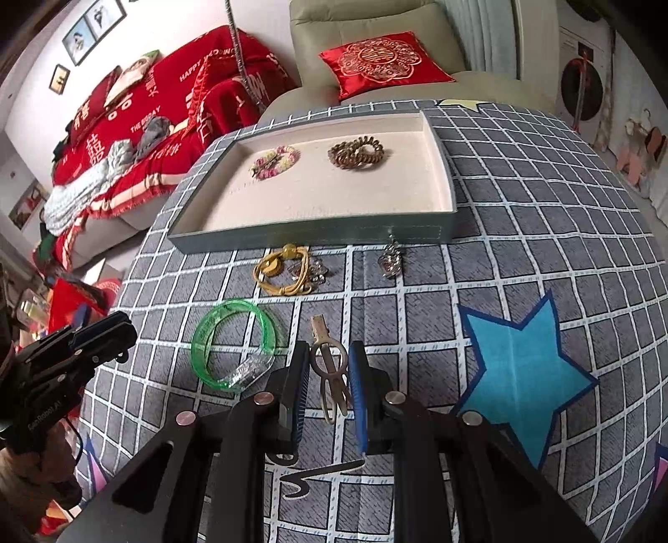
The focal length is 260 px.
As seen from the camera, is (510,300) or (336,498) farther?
(510,300)

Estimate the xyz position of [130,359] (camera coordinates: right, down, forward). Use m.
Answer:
(-0.221, 0.083, 0.219)

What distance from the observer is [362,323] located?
0.176m

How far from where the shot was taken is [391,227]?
18.6cm

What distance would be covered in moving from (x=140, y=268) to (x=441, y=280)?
366 mm

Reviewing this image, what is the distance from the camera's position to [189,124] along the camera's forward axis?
0.868 m

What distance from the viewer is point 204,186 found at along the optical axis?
29.9 cm

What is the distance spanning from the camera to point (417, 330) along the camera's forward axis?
6.41 inches

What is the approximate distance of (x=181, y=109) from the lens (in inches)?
43.02

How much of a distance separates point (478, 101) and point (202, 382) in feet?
1.912

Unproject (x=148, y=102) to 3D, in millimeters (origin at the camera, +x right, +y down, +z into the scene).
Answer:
(-1140, -1172, 1021)

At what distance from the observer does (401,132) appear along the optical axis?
11.60 inches

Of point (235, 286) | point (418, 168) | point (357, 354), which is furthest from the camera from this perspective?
point (418, 168)

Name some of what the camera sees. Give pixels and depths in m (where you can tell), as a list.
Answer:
- beige metal hair clip (330, 368): 0.125 m
- green bangle (232, 343)
- silver pendant (390, 261): 0.192 m
- yellow cord bracelet (282, 270)

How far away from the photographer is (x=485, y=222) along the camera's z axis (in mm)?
191

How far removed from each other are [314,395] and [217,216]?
23.9cm

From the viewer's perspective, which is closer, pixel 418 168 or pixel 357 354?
pixel 357 354

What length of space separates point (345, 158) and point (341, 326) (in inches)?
7.31
